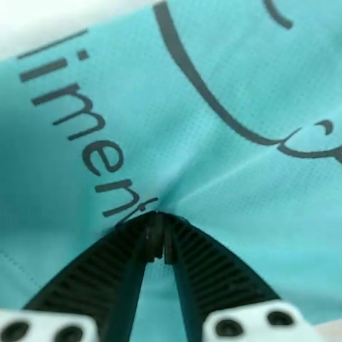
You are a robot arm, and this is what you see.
[request] If you measured from the camera, would the point at (129,60) or the point at (201,181) be closer?
[reply] point at (129,60)
[request] Is the point at (209,215) located more distant from the camera compared to the point at (26,27)? Answer yes or no.
[reply] Yes.
[request] In the actual world, the teal shirt at pixel (249,107) is how far from the point at (264,112)? (Unit: millimetres) Roughly is fine. Leave out the unit.
[reply] 6
[request] What's the depth of the teal shirt at pixel (249,107) in this frame? (Unit: millimetres) Roughly is fine. Leave out the unit.
[reply] 107
[request] Estimate, in the real 3D scene, the distance from the point at (132,251) to the point at (325,166). (Unit: millimetres) Roughly is fine. Leave out the unit.
[reply] 79
[request] Let me know the depth of the point at (132,251). (Unit: millimetres) Roughly is fine. Leave out the unit.
[reply] 107
[request] How far is the point at (26,27) located from the point at (129,60)? (Unit: millimetres) Roughly is fine. Leave out the unit.
[reply] 33
[request] What's the depth of the point at (325,166) in this frame? (Unit: millimetres) Roughly is fine. Leave out the unit.
[reply] 122
